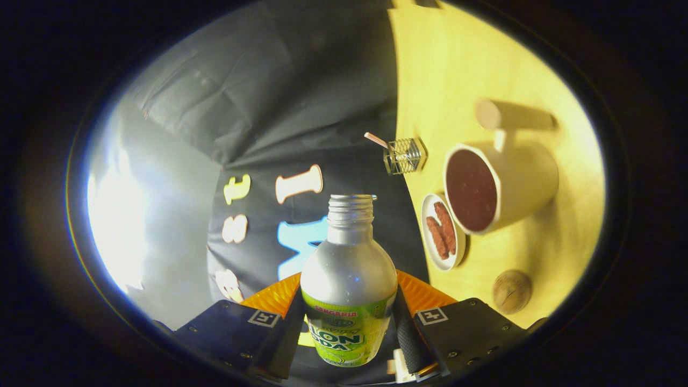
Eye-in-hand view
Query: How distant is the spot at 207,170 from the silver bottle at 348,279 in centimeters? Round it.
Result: 144 centimetres
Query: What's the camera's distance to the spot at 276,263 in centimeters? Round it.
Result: 68 centimetres
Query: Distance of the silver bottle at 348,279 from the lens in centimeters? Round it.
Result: 8 centimetres
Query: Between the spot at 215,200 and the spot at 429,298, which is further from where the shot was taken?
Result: The spot at 215,200
